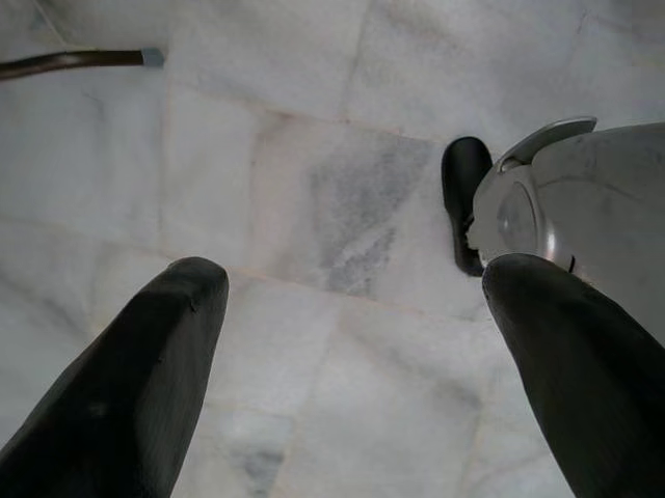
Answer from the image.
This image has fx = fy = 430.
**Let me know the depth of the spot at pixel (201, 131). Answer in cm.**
It's about 61.4 cm away.

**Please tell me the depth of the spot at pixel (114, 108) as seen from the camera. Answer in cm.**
Roughly 62.5 cm from the viewpoint.

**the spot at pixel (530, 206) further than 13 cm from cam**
Yes

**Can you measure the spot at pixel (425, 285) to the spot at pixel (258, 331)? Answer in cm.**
Close to 27.2 cm.

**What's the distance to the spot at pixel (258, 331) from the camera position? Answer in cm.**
Somewhere near 67.1 cm.

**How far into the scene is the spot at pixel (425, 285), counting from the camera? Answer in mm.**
622 mm, roughly.

